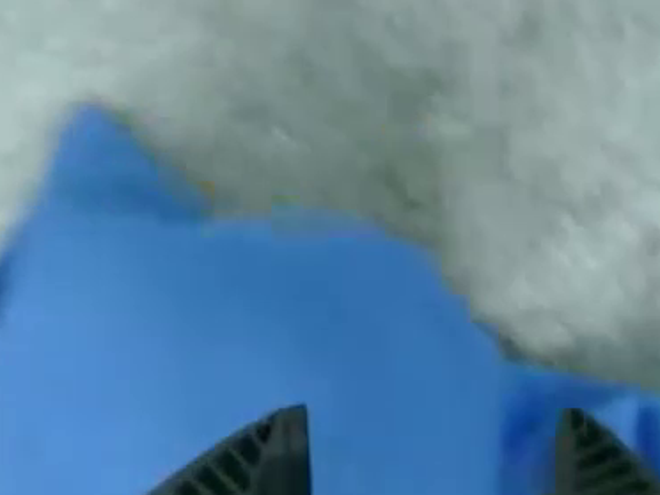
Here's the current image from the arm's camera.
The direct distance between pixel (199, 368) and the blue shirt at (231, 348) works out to 1 centimeter.
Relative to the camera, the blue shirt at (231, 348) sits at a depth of 20 centimeters.
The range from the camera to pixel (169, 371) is 20 centimeters.
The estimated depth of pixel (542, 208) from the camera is 20 centimeters.
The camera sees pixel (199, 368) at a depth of 20 centimeters.
